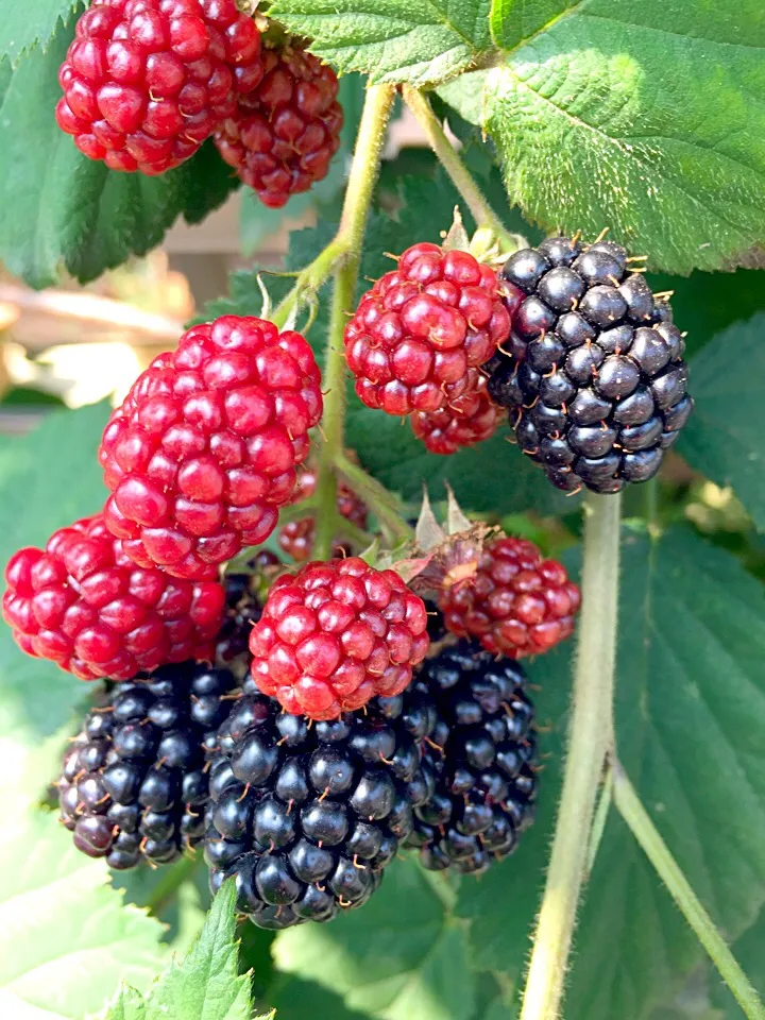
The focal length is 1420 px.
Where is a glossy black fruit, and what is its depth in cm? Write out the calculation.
Location: (588, 364)
Endpoints: (558, 237), (617, 490)
Size in the image = √((617 − 558)² + (490 − 237)²) = 260 px
Actual size ≈ 2.4 cm
Depth = focal length × actual size ÷ size in the image = 1420 × 2.4 ÷ 260 = 13.1 cm
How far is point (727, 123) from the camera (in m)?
0.137
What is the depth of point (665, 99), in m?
0.136
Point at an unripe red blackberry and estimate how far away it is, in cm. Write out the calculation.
Location: (209, 443)
Endpoints: (141, 564), (275, 326)
Size in the image = √((275 − 141)² + (564 − 326)²) = 273 px
Actual size ≈ 2.4 cm
Depth = focal length × actual size ÷ size in the image = 1420 × 2.4 ÷ 273 = 12.5 cm
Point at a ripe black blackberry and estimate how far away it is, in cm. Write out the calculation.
Location: (313, 802)
Endpoints: (214, 891), (424, 690)
Size in the image = √((424 − 214)² + (891 − 690)²) = 291 px
Actual size ≈ 2.7 cm
Depth = focal length × actual size ÷ size in the image = 1420 × 2.7 ÷ 291 = 13.2 cm
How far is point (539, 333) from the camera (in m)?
0.132
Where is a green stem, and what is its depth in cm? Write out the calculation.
Location: (345, 302)
Endpoints: (317, 557), (374, 85)
Size in the image = √((374 − 317)² + (557 − 85)²) = 475 px
Actual size ≈ 4.9 cm
Depth = focal length × actual size ÷ size in the image = 1420 × 4.9 ÷ 475 = 14.6 cm
